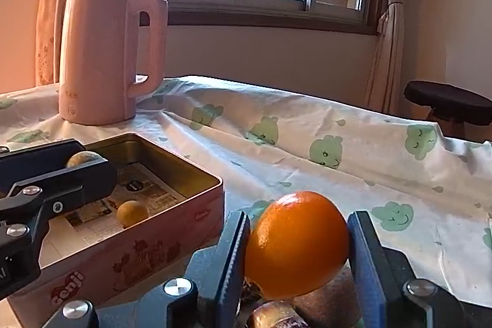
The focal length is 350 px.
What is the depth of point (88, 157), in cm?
14.8
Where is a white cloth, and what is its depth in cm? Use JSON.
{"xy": [434, 194], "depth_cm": 38.8}
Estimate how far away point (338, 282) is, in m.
0.19
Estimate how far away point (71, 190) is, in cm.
12.3
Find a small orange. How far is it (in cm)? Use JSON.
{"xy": [298, 239], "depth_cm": 10.3}
